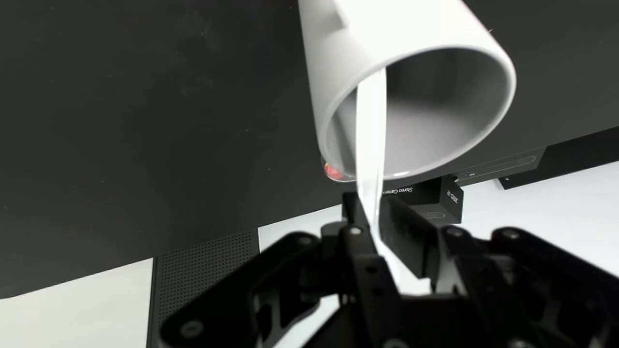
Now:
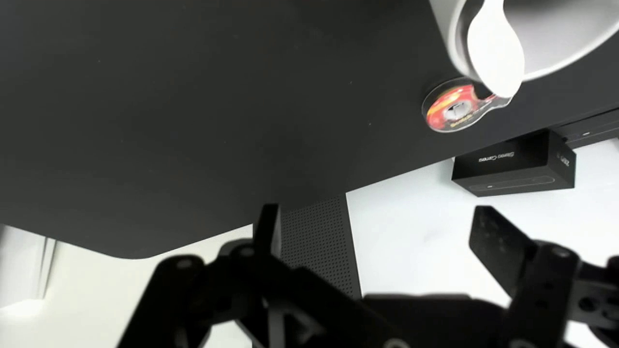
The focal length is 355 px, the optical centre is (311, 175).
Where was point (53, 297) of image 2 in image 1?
out of view
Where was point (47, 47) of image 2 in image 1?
out of view
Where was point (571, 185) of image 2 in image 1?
[459, 221]
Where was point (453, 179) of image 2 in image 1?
hidden
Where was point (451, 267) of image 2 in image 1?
hidden
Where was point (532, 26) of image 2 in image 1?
[408, 120]
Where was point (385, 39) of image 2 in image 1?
[281, 93]
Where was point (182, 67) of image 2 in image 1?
[38, 101]
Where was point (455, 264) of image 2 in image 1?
hidden
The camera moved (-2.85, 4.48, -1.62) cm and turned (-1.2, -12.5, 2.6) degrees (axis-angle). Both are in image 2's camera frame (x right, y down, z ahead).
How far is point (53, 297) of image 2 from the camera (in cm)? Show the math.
Same point in image 1: out of view, so can't triangulate
Depth: about 132.2 cm
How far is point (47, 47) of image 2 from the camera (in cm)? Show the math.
Same point in image 1: out of view, so can't triangulate
Depth: about 29.4 cm
